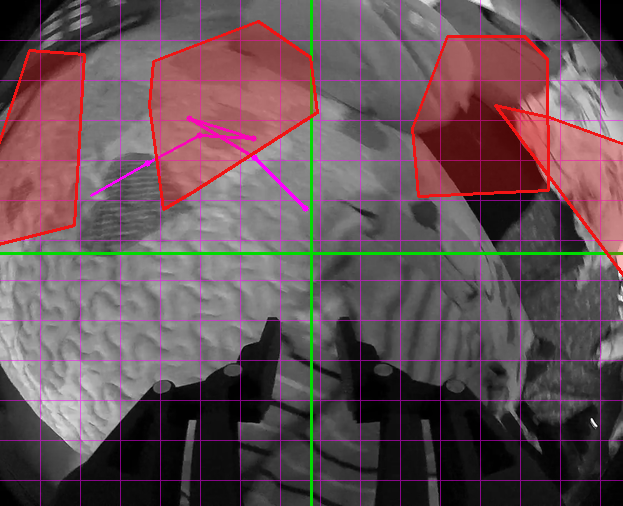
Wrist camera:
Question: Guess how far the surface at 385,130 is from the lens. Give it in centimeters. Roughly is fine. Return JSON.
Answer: {"result_cm": 34}

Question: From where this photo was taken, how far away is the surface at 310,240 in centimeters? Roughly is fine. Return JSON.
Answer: {"result_cm": 23}

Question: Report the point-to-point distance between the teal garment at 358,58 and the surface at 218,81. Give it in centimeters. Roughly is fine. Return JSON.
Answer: {"result_cm": 18}

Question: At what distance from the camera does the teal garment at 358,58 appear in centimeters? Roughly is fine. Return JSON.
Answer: {"result_cm": 22}

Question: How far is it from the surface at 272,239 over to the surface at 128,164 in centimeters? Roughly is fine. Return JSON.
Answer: {"result_cm": 15}

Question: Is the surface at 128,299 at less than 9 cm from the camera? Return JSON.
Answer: {"result": false}

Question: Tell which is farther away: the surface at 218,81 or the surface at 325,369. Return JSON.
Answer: {"result": "surface at 218,81"}

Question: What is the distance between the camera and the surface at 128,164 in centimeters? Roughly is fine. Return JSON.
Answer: {"result_cm": 15}

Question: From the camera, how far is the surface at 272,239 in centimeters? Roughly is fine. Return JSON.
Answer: {"result_cm": 21}

